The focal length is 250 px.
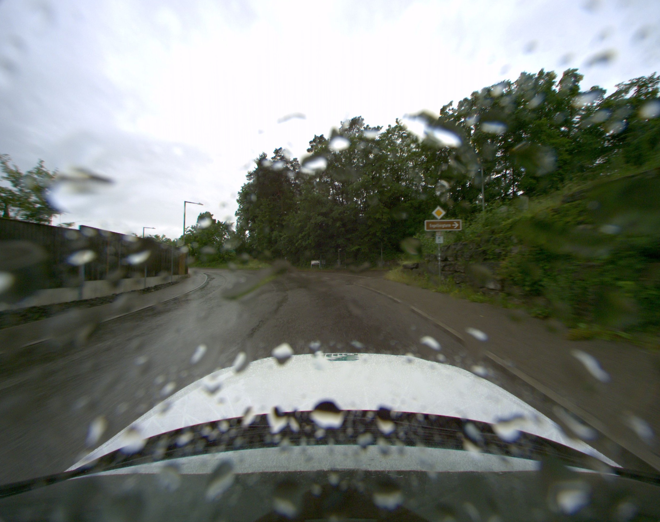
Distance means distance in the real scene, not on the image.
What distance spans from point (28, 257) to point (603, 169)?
15.7 m

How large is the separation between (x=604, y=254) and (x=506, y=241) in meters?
3.14

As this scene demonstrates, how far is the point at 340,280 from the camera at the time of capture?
17210 millimetres

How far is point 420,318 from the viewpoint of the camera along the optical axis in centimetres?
625

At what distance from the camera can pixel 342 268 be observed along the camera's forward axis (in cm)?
3027

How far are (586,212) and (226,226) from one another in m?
53.3

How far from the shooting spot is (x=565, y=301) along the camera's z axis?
4963mm

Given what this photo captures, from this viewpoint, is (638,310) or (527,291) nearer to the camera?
(638,310)

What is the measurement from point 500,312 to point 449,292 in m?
3.40

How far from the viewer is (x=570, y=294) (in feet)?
17.0

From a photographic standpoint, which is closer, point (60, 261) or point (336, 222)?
point (60, 261)

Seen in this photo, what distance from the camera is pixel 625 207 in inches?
177

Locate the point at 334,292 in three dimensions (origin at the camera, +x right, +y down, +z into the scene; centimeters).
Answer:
(0, 149, 1128)

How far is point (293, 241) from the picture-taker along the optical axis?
1493 inches

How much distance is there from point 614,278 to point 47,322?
12214mm

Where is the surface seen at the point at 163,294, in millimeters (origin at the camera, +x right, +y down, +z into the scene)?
(-7592, 1547, 10984)

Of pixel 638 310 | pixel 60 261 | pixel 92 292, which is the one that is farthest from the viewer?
pixel 92 292

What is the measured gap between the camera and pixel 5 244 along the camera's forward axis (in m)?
6.76

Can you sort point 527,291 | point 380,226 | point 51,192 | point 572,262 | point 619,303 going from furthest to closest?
1. point 380,226
2. point 51,192
3. point 527,291
4. point 572,262
5. point 619,303

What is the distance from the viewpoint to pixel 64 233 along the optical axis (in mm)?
8307

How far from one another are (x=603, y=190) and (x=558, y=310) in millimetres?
2703

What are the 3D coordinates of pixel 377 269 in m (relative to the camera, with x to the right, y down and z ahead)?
(4.82, 1.09, 27.62)

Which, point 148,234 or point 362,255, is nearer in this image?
point 148,234
